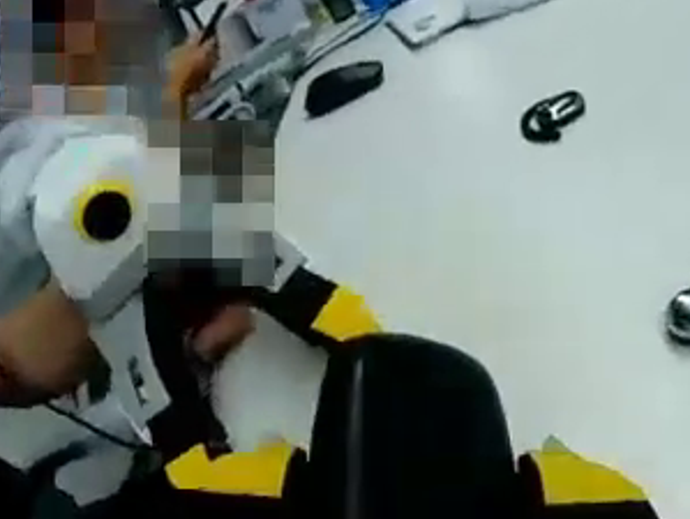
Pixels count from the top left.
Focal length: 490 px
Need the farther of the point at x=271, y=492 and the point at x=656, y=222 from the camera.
point at x=656, y=222
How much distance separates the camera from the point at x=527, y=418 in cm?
14.4
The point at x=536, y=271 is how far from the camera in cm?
18.9
